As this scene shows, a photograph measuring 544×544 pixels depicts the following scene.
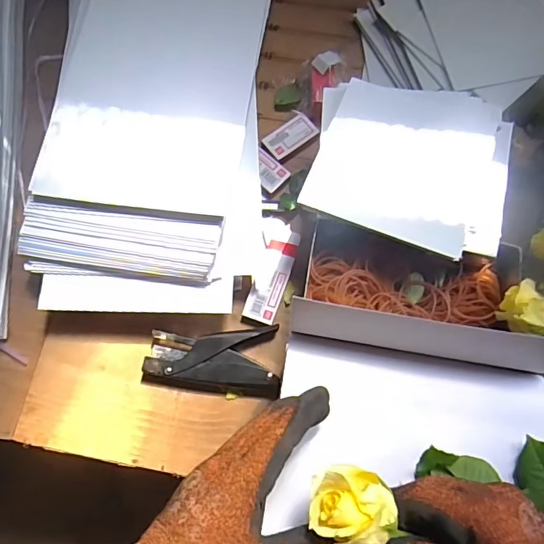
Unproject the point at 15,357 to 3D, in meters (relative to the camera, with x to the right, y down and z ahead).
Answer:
(-0.293, 0.097, 0.521)

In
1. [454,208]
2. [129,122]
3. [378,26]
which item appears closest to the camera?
[454,208]

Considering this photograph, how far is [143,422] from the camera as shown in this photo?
50.3cm

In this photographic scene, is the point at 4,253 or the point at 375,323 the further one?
the point at 4,253

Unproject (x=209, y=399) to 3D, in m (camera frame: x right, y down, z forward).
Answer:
(-0.070, 0.142, 0.508)

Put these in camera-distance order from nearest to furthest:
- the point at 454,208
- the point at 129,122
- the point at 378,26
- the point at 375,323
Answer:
the point at 375,323, the point at 454,208, the point at 129,122, the point at 378,26

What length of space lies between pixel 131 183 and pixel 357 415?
0.33 m

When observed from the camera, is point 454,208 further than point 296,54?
No

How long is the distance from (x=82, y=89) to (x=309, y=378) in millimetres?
412

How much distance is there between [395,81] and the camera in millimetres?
616

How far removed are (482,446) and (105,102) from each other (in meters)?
0.51

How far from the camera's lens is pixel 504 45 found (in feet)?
2.09

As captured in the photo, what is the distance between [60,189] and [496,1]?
659mm

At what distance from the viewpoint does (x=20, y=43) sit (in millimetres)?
633

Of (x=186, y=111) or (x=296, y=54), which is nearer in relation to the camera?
(x=186, y=111)

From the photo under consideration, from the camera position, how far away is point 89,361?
0.53 metres

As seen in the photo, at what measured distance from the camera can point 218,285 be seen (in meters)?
0.49

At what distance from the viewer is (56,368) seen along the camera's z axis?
0.52m

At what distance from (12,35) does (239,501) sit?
65.1cm

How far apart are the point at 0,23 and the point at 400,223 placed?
0.55m

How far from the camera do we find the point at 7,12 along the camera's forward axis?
0.60m

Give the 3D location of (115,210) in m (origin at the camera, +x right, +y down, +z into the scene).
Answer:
(-0.171, -0.068, 0.499)

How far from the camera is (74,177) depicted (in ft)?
1.60
